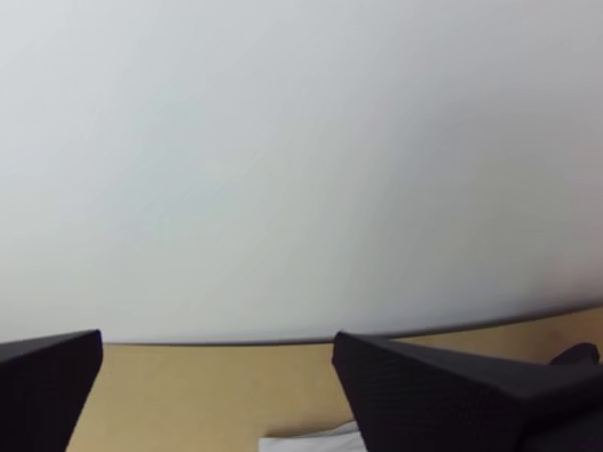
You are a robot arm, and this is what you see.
**Would you say the spot at (222, 388) or the spot at (47, 200) is farther from the camera?**
the spot at (222, 388)

**Which of the spot at (340, 71) and the spot at (228, 223) is at the front, depth-wise?**
the spot at (340, 71)

**How far does the camera sit from the spot at (160, 217) in cm?**
46.7 cm

**In this picture, how far from the camera is the spot at (258, 37) in cm?**
35.5 cm

**How far apart, point to point, are the spot at (47, 200) and the spot at (389, 359) in cm?**
48.1 cm

**Let me know whether the spot at (389, 359) is farther from the camera than 5 cm.**
yes

